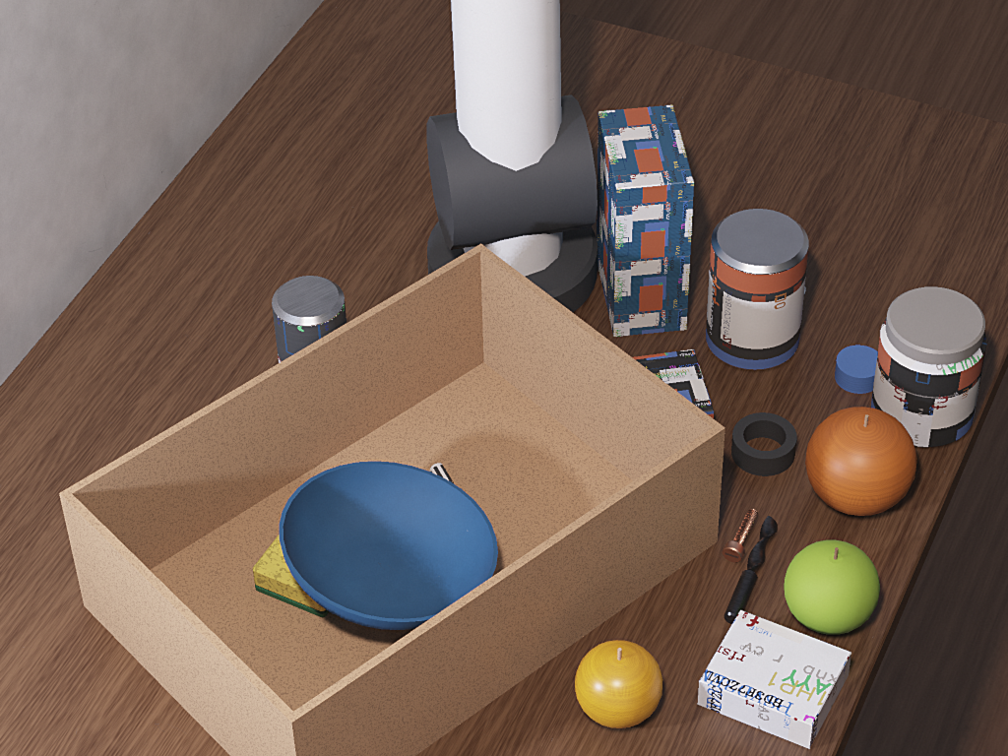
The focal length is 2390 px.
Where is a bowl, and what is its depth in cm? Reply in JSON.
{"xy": [386, 542], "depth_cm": 171.5}
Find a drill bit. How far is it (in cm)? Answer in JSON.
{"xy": [750, 574], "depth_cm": 170.9}
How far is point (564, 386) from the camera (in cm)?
179.8
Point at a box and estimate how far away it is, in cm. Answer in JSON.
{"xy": [644, 220], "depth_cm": 181.7}
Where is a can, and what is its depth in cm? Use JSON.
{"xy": [756, 288], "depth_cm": 180.6}
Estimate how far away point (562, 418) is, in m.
1.82
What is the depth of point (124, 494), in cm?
166.7
